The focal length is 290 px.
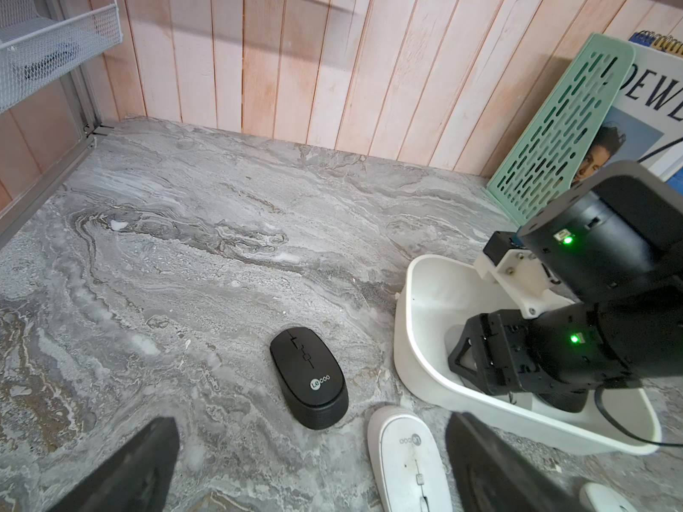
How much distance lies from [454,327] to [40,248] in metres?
0.50

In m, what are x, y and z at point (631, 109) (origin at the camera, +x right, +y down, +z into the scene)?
(0.403, -0.192, 0.453)

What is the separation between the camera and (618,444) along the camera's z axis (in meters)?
0.26

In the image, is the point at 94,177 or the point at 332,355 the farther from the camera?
the point at 94,177

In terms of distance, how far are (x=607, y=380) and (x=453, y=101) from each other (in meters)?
0.53

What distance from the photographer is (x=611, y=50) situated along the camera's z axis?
471 millimetres

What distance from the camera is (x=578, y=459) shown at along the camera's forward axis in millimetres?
308

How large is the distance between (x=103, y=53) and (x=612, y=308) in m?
0.73

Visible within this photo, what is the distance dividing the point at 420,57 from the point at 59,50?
542 mm

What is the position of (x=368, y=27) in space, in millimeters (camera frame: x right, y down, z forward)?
(42, -363, 502)

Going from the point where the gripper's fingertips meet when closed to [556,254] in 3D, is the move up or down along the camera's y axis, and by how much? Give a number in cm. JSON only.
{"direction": "up", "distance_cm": 5.3}

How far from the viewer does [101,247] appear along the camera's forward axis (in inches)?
12.43

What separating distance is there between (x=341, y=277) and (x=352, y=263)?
31 mm

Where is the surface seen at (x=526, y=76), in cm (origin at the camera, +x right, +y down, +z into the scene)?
(34.8, -31.9, 59.3)

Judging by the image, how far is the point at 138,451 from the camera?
0.230 feet

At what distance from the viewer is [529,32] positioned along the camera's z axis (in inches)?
21.52

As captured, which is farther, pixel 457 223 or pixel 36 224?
pixel 457 223

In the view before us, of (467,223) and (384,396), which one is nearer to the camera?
(384,396)

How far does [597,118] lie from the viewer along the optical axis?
483mm

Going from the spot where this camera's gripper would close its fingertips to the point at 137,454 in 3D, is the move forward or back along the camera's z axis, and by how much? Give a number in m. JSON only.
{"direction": "back", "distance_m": 0.025}

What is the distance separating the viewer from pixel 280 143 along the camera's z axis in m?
0.58

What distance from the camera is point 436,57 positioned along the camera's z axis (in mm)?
548

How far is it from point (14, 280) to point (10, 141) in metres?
0.23

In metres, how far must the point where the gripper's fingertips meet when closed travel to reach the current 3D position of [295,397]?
0.17

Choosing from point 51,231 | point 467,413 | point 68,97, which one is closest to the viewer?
point 467,413

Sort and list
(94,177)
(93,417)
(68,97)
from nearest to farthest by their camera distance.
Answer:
(93,417) → (94,177) → (68,97)

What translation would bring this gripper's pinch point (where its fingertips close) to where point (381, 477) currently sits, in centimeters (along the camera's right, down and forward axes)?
(4.1, 11.1, 13.4)
